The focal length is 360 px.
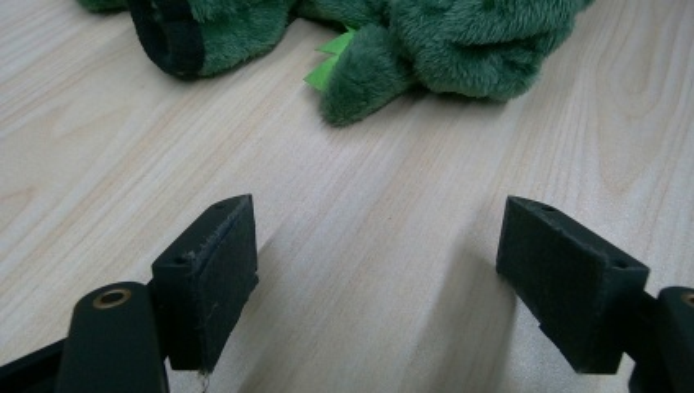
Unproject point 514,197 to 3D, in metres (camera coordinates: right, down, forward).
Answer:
(0.040, 0.000, 0.084)

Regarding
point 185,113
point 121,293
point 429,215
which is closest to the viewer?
point 121,293

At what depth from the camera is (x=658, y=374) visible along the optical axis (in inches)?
2.17

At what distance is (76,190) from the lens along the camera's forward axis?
0.386 ft

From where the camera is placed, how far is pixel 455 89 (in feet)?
0.398

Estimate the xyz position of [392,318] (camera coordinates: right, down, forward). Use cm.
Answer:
(1.2, 3.4, 9.8)

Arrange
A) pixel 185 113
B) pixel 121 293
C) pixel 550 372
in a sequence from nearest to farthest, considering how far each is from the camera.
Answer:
pixel 121 293 → pixel 550 372 → pixel 185 113

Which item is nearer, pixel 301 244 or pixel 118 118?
pixel 301 244

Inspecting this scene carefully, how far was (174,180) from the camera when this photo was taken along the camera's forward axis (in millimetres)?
120

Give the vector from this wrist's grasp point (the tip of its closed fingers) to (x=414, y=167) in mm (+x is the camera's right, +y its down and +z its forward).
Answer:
(14, -17, 9)

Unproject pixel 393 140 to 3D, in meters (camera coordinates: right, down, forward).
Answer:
(0.017, -0.020, 0.128)

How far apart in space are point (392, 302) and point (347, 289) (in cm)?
1.3

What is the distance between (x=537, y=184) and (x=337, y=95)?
0.074 meters

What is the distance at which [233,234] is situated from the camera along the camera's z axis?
77 mm

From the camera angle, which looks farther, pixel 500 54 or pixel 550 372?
pixel 500 54

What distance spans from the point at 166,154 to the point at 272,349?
0.077m

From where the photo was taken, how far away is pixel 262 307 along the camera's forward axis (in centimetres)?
10.0

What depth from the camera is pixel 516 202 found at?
3.18 inches

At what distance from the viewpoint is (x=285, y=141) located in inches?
5.03

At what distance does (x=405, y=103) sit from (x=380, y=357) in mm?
90

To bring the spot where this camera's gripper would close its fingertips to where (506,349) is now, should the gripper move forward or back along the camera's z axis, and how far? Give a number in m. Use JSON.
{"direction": "back", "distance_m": 0.019}

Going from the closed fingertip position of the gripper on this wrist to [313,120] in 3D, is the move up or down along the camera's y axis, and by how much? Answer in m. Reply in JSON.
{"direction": "up", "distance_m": 0.036}

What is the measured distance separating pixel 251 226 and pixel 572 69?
14.4 cm

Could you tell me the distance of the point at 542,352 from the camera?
9.4cm

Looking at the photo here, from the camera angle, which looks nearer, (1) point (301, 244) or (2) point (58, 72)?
(1) point (301, 244)

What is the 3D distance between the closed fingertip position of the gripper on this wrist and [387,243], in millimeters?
9

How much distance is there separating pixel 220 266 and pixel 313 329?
0.125 ft
